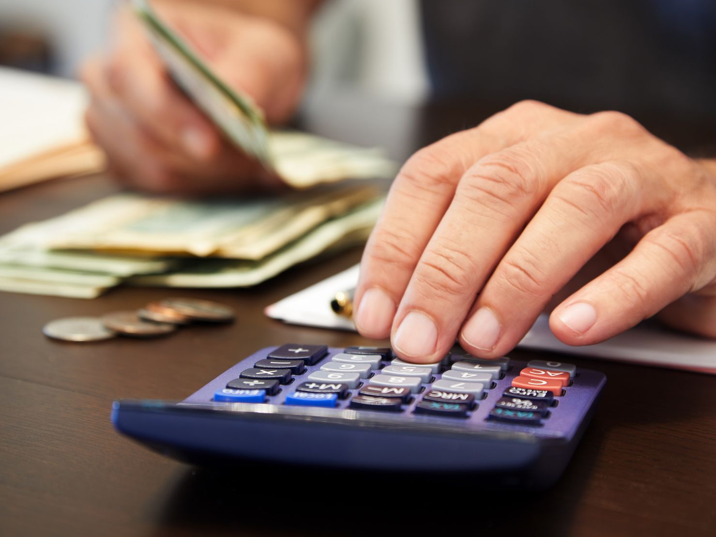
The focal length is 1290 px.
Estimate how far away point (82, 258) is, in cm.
43.2
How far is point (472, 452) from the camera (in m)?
0.264
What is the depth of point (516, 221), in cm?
33.7
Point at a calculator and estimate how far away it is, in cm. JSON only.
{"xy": [376, 414], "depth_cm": 28.2}
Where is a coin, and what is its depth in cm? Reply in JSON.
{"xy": [201, 309], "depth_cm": 38.0}
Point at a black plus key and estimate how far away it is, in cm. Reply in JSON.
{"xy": [300, 353], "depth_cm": 32.2}
